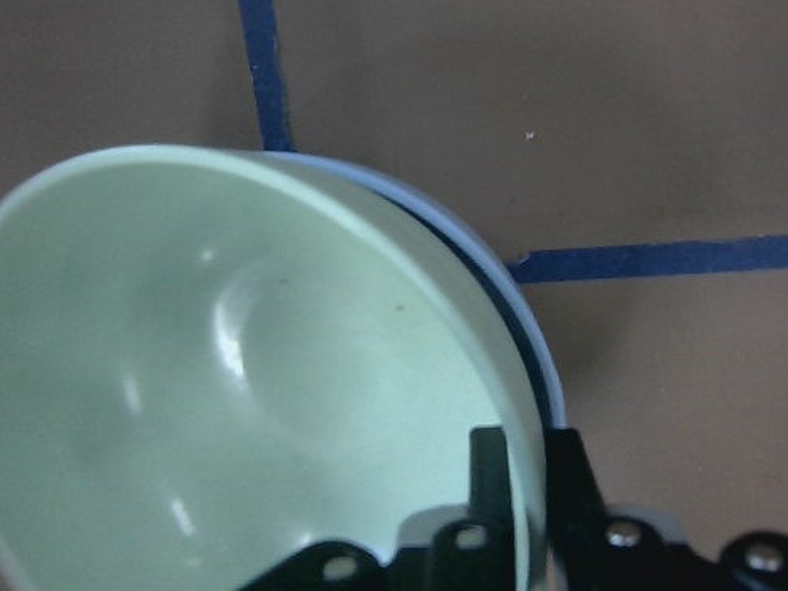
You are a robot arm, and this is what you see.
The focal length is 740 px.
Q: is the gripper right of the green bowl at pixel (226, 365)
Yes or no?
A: yes
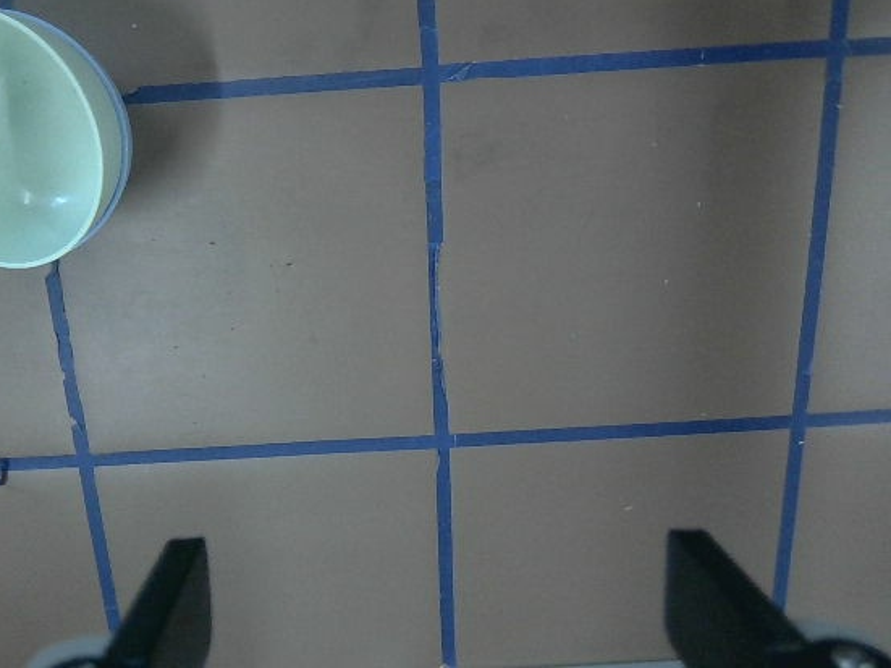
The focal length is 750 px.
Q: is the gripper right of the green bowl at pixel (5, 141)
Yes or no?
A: yes
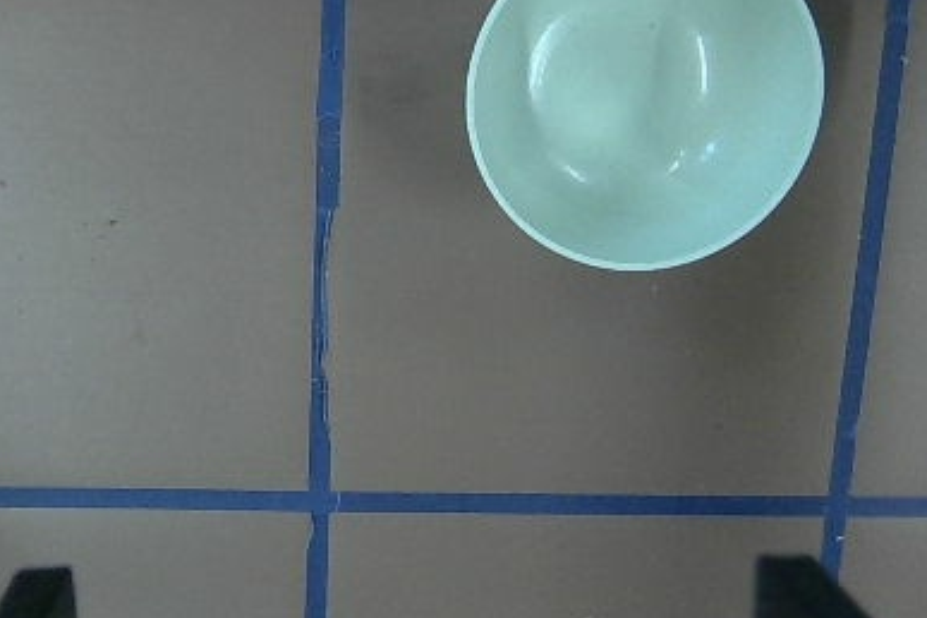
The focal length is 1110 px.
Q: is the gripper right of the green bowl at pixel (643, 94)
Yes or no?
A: no
